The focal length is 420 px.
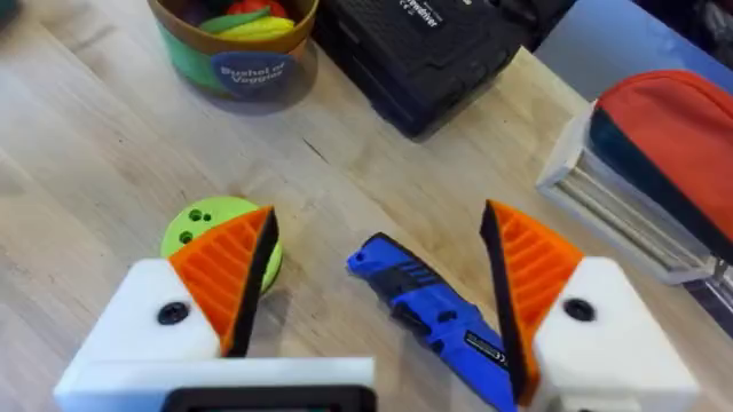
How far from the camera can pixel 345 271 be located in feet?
1.20

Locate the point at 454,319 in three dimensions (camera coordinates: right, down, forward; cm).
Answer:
(6.6, 9.6, 33.4)

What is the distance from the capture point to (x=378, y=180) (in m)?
0.41

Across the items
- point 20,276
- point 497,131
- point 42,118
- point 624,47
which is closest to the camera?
point 20,276

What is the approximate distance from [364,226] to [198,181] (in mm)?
150

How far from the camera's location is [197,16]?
0.37 meters

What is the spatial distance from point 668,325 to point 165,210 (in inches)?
19.85

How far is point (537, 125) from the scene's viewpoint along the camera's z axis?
0.50m

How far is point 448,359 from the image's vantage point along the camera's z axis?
1.083ft

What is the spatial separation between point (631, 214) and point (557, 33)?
1.02 metres

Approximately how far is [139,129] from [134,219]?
8.2 cm

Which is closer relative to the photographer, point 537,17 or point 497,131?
point 497,131

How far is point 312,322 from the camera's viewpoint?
1.123ft

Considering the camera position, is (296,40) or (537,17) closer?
(296,40)

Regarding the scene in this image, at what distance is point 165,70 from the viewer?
391 millimetres

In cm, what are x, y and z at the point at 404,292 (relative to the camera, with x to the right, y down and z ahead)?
(2.7, 7.5, 33.8)

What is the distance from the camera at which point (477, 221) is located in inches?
16.59

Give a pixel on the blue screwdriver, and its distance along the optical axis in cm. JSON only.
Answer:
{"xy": [441, 315], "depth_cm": 33.4}

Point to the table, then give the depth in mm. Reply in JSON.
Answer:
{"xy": [92, 184], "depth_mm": 336}
